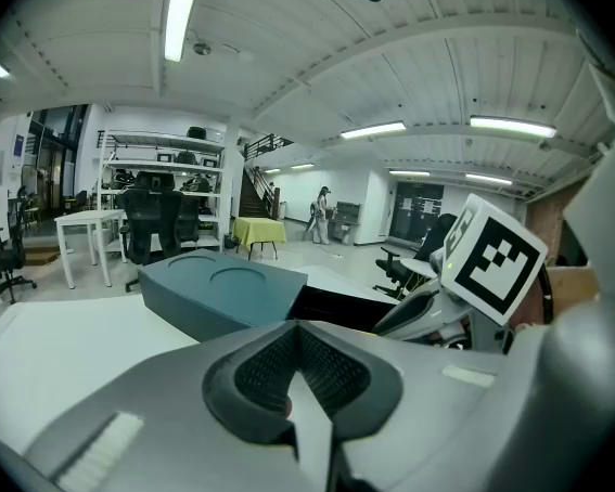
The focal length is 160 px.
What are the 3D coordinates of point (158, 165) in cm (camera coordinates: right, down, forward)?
(-211.4, -115.7, 166.9)

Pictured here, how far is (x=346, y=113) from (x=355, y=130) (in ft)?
1.524

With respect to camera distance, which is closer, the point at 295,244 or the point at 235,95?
the point at 235,95

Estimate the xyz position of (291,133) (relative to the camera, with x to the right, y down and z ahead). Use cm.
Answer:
(-35.9, -263.8, 336.4)

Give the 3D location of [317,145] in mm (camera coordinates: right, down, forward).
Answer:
(279, -2653, 3909)

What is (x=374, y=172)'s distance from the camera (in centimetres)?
443.9

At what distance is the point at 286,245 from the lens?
12.352 feet

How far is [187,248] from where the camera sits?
7.745 feet

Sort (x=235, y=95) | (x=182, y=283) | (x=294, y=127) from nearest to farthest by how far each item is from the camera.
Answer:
(x=182, y=283) < (x=235, y=95) < (x=294, y=127)

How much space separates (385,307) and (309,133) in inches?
175.03

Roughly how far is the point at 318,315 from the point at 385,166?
5.626 meters

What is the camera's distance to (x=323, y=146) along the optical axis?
390.8 centimetres

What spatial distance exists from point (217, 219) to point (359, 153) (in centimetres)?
423.2

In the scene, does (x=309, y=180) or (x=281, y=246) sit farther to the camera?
(x=309, y=180)

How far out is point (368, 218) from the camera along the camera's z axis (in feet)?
15.594

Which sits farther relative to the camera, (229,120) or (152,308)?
(229,120)

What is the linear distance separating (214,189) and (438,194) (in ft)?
21.294

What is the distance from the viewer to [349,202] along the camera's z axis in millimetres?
4772

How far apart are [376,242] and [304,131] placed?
4.175 meters

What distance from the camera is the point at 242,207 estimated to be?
5.137 meters

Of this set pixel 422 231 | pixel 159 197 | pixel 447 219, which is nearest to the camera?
pixel 159 197

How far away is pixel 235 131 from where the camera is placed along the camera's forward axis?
2.595m

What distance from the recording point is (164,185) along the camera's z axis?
983 mm
